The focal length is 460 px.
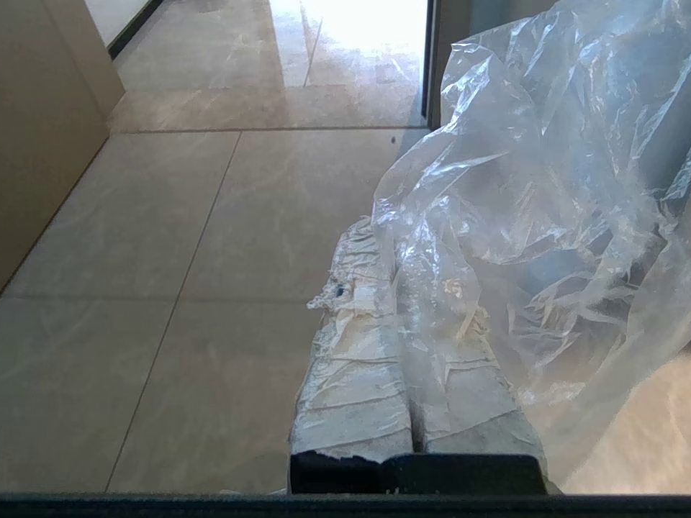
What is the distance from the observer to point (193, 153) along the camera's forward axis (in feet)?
4.239

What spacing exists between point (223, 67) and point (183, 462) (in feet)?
4.380

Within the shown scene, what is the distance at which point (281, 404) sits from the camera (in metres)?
0.790

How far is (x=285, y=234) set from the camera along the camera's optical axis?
1.060m

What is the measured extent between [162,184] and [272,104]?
0.438 m

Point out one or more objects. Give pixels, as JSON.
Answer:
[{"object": "trash bag", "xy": [571, 201]}]

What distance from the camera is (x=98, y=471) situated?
733mm

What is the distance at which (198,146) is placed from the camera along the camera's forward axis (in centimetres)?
131.3

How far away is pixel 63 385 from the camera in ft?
2.755

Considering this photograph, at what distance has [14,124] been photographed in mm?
1030

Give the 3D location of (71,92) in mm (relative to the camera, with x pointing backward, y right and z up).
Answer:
(-1215, -713, 434)

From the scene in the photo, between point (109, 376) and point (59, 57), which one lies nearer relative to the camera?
point (109, 376)

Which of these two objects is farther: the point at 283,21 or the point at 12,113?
the point at 283,21

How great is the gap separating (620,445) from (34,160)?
131.2 cm

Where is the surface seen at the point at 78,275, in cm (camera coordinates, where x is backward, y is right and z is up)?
(-101.7, -58.1, -3.7)

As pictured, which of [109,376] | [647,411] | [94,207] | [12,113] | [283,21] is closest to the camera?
[647,411]

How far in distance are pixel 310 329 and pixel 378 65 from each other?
104.9 cm

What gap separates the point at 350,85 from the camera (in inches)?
58.61
